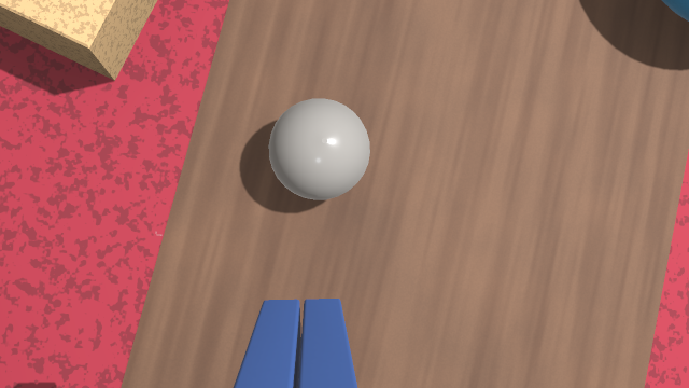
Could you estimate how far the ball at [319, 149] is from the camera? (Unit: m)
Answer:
0.244m
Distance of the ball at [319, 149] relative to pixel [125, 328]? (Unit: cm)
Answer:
10.7cm
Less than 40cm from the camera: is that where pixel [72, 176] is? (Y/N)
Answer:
Y
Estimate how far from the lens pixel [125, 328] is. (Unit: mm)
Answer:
268mm
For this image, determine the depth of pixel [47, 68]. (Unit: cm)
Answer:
27.3cm
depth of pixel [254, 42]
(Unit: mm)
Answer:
285mm
